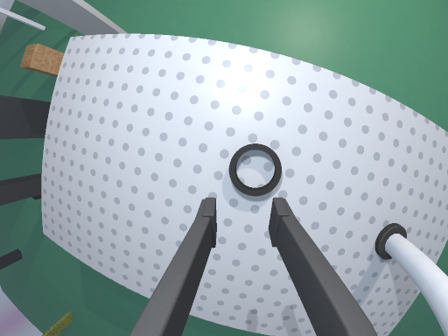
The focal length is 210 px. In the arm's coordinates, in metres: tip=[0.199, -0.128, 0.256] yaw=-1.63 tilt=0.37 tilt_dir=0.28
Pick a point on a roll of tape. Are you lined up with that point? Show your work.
Roll of tape: pixel (259, 189)
Where the gripper would land: (251, 167)
Gap right in the picture ≈ 0.015 m
Gap up in the picture ≈ -0.041 m
Picture right, in the arm's axes = (cos(yaw), sin(yaw)) = (cos(-1.63), sin(-1.63)) = (-0.059, -0.998)
Picture up, in the arm's axes = (-sin(yaw), cos(yaw)) = (0.998, -0.059)
Move = gap right × picture right + gap up × picture up = 0.015 × (-0.059, -0.998) + (-0.041) × (0.998, -0.059) = (-0.042, -0.013) m
Goal = tip + move = (0.199, -0.128) + (-0.042, -0.013) = (0.157, -0.141) m
Length of the move = √((-0.042)² + (-0.013)²) = 0.044 m
Lined up (within 0.02 m)? 0.044 ≥ 0.02, so no
